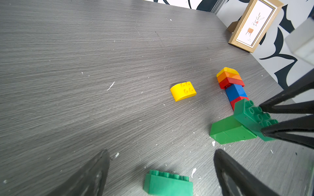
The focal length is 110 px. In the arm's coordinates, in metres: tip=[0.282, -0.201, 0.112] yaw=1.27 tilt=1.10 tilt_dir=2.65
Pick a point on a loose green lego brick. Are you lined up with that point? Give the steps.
Loose green lego brick: pixel (168, 184)
Where the gripper would land if it went straight down: (138, 164)
Gap right in the image ≈ 0.035 m
Gap up in the image ≈ -0.024 m
Image right, in the arm's axes = (cos(yaw), sin(yaw)) = (cos(1.27), sin(1.27)) = (0.296, 0.955)
Image up, in the arm's axes = (-sin(yaw), cos(yaw)) = (-0.955, 0.296)
Move = gap right · image right + gap up · image up = 0.035 · (0.296, 0.955) + (-0.024) · (-0.955, 0.296) = (0.033, 0.026) m
New position = tip + move = (0.282, -0.201) + (0.033, 0.026) = (0.315, -0.175) m
Distance to move = √(0.033² + 0.026²) = 0.042 m
Lined up (within 0.02 m)? 0.042 ≥ 0.02, so no
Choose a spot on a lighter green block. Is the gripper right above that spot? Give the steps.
Lighter green block: pixel (229, 131)
Where the gripper would land if it went straight down: (138, 164)
Gap right in the image ≈ 0.148 m
Gap up in the image ≈ 0.046 m
Image right, in the arm's axes = (cos(yaw), sin(yaw)) = (cos(1.27), sin(1.27)) = (0.296, 0.955)
Image up, in the arm's axes = (-sin(yaw), cos(yaw)) = (-0.955, 0.296)
Move = gap right · image right + gap up · image up = 0.148 · (0.296, 0.955) + 0.046 · (-0.955, 0.296) = (0.000, 0.155) m
New position = tip + move = (0.282, -0.201) + (0.000, 0.155) = (0.282, -0.046) m
Distance to move = √(0.000² + 0.155²) = 0.155 m
Lined up (within 0.02 m)? 0.155 ≥ 0.02, so no
